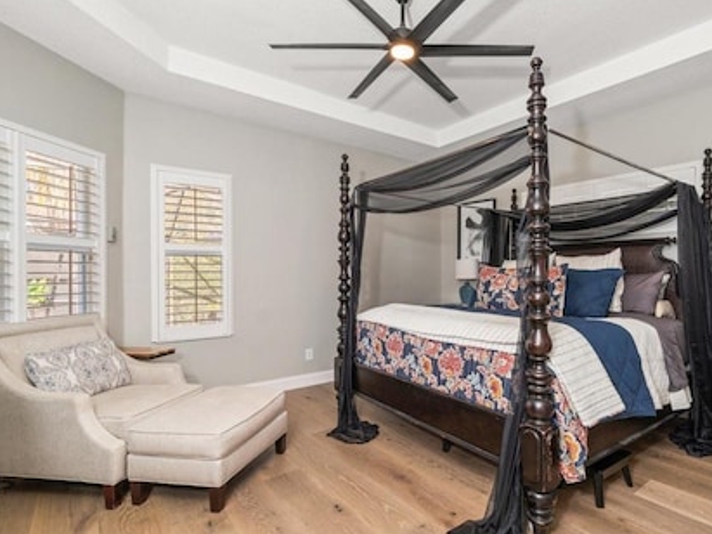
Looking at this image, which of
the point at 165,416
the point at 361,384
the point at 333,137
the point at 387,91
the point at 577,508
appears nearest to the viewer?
the point at 577,508

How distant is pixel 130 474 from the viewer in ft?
7.78

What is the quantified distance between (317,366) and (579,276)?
9.53ft

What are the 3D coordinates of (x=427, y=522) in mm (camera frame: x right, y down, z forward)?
(372, 1279, 2027)

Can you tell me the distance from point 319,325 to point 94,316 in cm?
210

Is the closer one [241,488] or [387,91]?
[241,488]

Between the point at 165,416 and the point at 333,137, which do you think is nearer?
the point at 165,416

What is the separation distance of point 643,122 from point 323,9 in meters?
2.84

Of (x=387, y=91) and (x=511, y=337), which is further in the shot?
(x=387, y=91)

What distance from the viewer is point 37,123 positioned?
317cm

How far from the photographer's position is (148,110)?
3990 millimetres

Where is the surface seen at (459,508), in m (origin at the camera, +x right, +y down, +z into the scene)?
(0.57, 1.28, 2.12)

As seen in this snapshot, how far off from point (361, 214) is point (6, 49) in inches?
94.4

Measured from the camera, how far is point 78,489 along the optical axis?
2.61m

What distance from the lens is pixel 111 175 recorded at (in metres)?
3.76

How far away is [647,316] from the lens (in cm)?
295

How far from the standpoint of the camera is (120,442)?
2.38m

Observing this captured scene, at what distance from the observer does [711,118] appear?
304cm

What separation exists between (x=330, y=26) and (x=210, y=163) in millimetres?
1785

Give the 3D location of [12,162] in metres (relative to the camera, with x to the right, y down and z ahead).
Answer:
(-2.10, -0.65, 3.02)

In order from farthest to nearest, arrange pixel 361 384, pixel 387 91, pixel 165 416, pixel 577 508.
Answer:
pixel 387 91, pixel 361 384, pixel 165 416, pixel 577 508

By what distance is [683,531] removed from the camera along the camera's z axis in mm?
1759

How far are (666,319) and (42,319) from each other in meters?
4.25
